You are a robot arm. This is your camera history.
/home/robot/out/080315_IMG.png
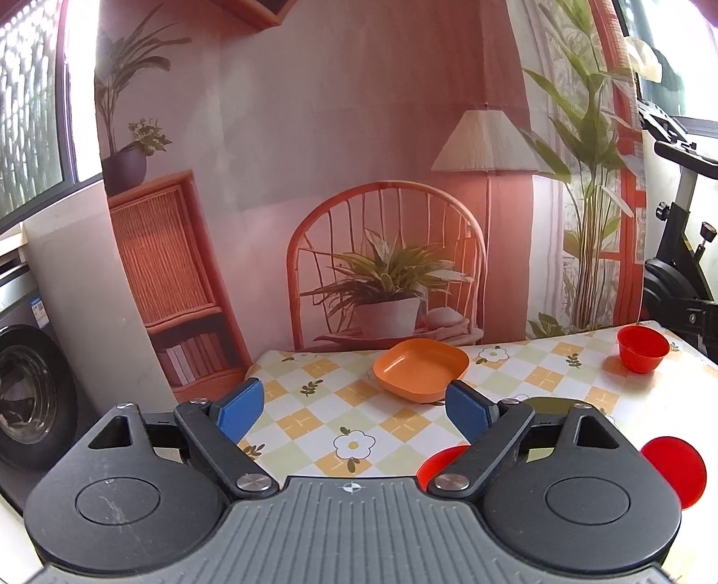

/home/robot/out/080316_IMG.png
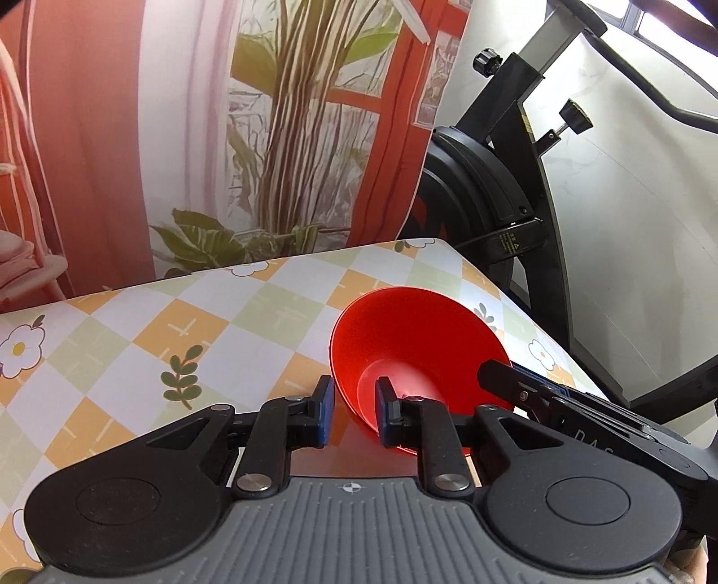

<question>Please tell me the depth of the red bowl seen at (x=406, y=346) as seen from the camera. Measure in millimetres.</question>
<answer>224 mm.</answer>
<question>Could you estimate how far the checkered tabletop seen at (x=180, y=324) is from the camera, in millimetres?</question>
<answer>237 mm.</answer>
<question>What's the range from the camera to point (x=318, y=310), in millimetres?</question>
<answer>281 mm.</answer>
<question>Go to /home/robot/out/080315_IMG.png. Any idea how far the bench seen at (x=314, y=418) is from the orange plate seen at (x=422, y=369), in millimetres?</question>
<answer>210 mm.</answer>
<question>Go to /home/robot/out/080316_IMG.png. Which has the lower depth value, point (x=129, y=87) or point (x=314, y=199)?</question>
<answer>Point (x=129, y=87).</answer>
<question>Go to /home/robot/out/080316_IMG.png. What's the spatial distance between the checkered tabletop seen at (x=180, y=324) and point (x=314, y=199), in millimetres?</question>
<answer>273 mm.</answer>
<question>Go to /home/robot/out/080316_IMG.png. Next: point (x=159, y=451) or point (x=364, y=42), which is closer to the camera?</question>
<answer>Point (x=159, y=451).</answer>
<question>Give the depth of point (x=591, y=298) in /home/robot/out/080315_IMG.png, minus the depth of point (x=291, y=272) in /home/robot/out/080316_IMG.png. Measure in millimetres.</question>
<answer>398 mm.</answer>
